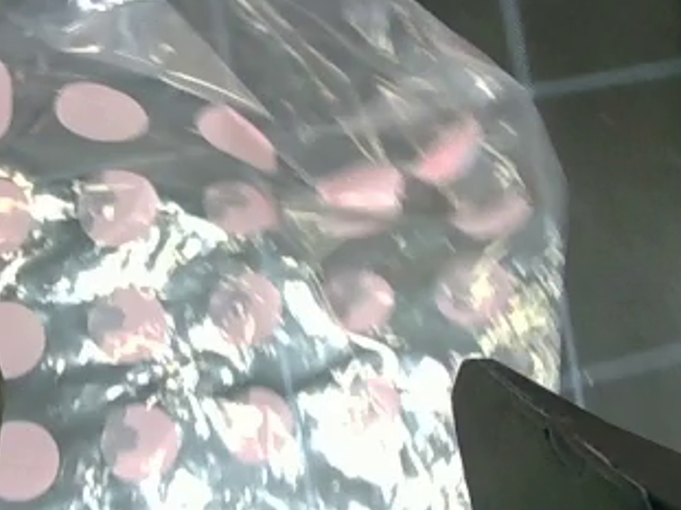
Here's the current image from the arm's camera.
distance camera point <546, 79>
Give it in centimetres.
It's roughly 32.9 cm from the lens.

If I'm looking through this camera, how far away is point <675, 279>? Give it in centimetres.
Around 34.4 cm.

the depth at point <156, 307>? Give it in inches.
I'd estimate 11.2 in.

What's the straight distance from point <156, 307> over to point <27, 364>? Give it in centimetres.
~4.6 cm

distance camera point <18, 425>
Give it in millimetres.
270 mm from the camera.

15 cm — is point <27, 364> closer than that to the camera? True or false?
false

